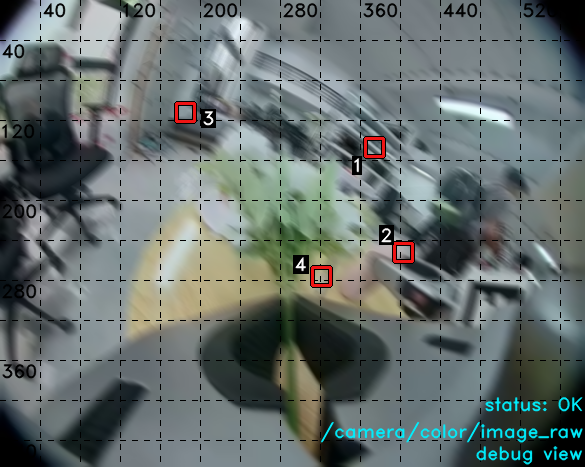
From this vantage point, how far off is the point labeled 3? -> About 6.6 feet
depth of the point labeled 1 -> About 8.0 feet
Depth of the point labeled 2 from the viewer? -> About 0.6 feet
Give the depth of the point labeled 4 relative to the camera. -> About 0.9 feet
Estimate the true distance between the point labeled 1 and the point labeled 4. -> About 10.4 feet
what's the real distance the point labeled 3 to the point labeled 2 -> About 12.2 feet
